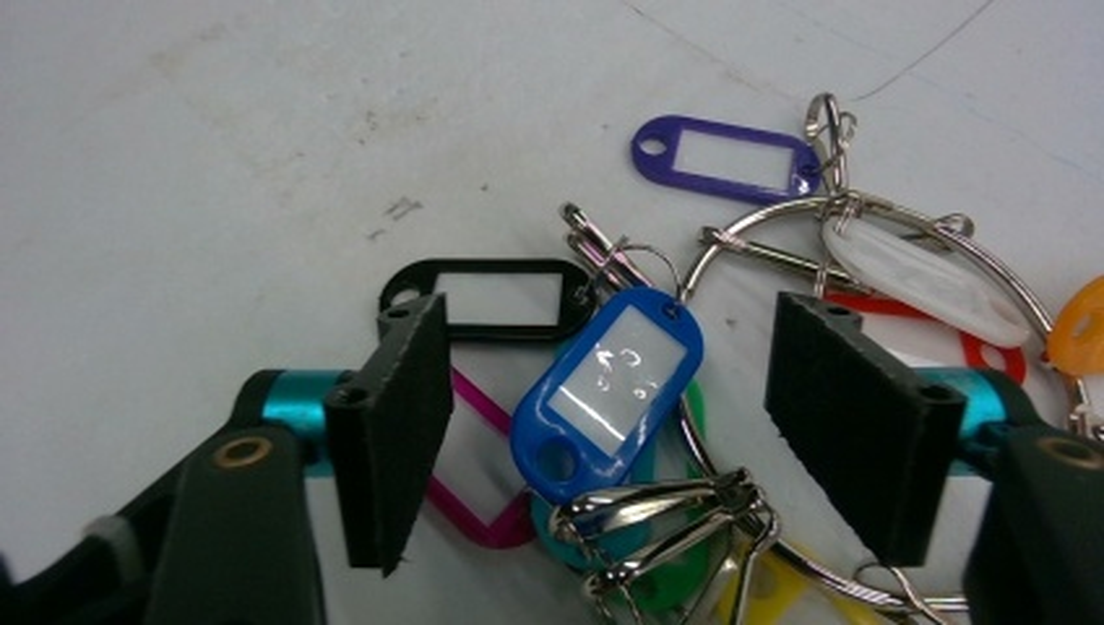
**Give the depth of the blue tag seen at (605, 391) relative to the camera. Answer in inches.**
3.9 in

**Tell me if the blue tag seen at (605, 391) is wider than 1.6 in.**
no

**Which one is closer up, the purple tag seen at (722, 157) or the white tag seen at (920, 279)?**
the white tag

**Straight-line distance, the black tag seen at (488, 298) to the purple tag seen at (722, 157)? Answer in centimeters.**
7.1 cm

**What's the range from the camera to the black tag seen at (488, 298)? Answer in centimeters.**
12.3 cm

